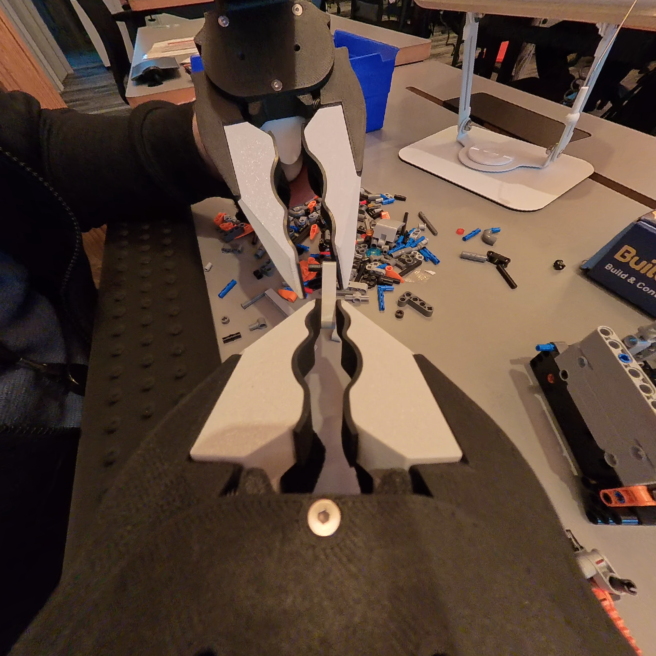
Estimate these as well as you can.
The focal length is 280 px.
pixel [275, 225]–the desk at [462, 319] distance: 18 cm.
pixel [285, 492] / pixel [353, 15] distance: 329 cm.
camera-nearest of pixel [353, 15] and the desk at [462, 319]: The desk at [462, 319].
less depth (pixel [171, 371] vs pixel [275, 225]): Pixel [275, 225].
